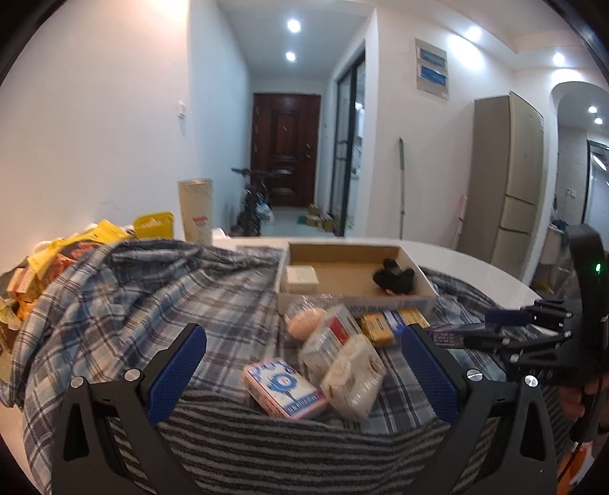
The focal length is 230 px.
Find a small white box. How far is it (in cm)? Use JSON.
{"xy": [301, 279], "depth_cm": 31.9}
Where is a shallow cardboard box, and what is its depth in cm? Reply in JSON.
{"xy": [345, 269], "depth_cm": 45.4}
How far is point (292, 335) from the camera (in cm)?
25.6
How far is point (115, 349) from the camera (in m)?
0.198
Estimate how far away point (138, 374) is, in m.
0.060
